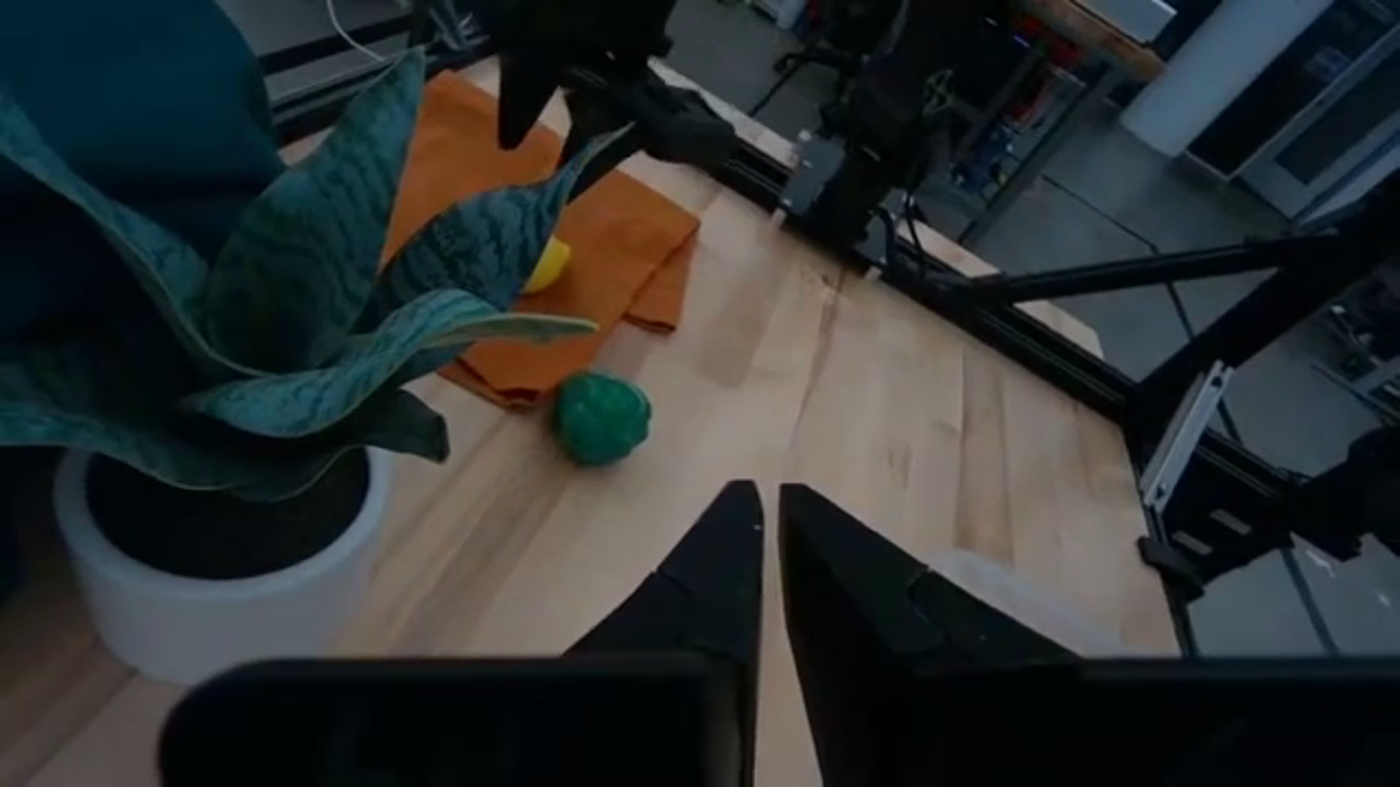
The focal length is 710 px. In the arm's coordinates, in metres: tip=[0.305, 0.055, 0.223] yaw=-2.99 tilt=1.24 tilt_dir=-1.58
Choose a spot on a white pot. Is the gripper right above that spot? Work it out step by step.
White pot: pixel (187, 626)
Going straight down, the gripper lands: below the image
Error right in the image ≈ -0.109 m
Error up in the image ≈ 0.049 m
Image right, in the arm's axes = (cos(yaw), sin(yaw)) = (cos(-2.99), sin(-2.99)) = (-0.989, -0.151)
Image up, in the arm's axes = (-sin(yaw), cos(yaw)) = (0.151, -0.989)
Move = error right × image right + error up × image up = -0.109 × (-0.989, -0.151) + 0.049 × (0.151, -0.989) = (0.115, -0.032) m
New position = tip + move = (0.305, 0.055) + (0.115, -0.032) = (0.420, 0.023) m
Distance to move = √(0.115² + (-0.032)²) = 0.119 m
Lined up (within 0.02 m)? 0.119 ≥ 0.02, so no
